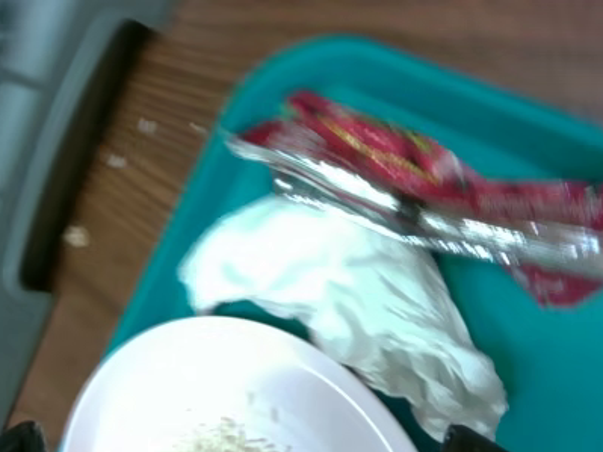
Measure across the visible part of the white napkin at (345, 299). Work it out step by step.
Real size ≈ 12.3 cm
Opposite edges: (211, 227), (500, 382)
Size in pixels = √((500 - 211)² + (382 - 227)²) = 328 px
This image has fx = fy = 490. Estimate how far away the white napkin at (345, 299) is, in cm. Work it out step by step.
Depth = focal length · real size / size in pixels = 490 · 12.3 / 328 = 18.4 cm
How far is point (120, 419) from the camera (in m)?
0.24
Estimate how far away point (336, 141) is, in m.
0.18
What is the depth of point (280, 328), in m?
0.21
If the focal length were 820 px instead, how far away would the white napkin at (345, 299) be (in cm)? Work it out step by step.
Depth = focal length · real size / size in pixels = 820 · 12.3 / 328 = 30.8 cm
